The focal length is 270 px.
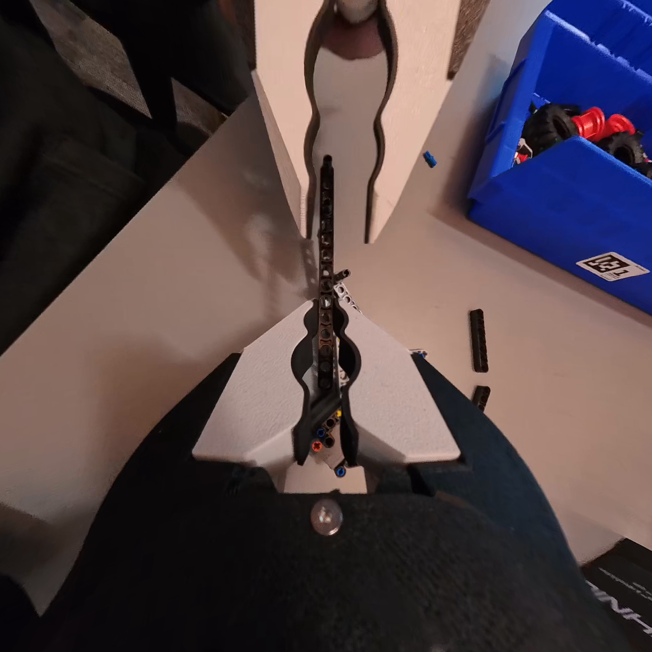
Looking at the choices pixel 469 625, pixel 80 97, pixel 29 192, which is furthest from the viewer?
pixel 80 97

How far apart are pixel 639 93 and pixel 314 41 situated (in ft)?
1.25

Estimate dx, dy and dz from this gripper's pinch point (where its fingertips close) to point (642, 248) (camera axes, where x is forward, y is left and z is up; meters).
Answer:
(0.060, -0.245, 0.046)

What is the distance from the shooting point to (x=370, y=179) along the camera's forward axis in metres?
0.12

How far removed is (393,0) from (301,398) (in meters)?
0.13

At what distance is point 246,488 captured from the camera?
57 millimetres

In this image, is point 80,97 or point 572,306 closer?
point 80,97

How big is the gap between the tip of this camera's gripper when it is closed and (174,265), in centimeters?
12.9

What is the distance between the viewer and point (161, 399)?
0.19 meters

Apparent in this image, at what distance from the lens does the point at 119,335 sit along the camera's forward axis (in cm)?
19.0

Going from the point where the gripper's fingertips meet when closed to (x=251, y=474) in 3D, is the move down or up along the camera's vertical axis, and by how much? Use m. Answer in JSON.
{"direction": "down", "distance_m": 0.047}

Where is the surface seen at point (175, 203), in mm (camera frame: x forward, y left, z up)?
(213, 117, 95)

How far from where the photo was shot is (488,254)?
26.0cm

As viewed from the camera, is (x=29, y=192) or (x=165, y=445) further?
(x=29, y=192)

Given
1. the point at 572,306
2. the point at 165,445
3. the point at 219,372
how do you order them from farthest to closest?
the point at 572,306
the point at 219,372
the point at 165,445

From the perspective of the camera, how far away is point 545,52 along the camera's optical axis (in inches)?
10.65

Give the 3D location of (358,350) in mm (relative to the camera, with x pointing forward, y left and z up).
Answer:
(96, -11, -9)

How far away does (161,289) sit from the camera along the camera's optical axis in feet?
0.66

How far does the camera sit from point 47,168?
192mm

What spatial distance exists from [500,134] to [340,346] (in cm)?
24.6

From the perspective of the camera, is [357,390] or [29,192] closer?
[357,390]

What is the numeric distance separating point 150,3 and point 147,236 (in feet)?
0.74

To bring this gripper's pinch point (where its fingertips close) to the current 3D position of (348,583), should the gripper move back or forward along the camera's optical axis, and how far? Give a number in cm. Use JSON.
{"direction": "back", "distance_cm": 11.1}

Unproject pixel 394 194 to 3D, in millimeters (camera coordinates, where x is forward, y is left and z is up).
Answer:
(120, -30, 58)

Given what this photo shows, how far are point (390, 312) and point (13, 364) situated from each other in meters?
0.27

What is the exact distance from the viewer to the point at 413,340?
0.23 metres
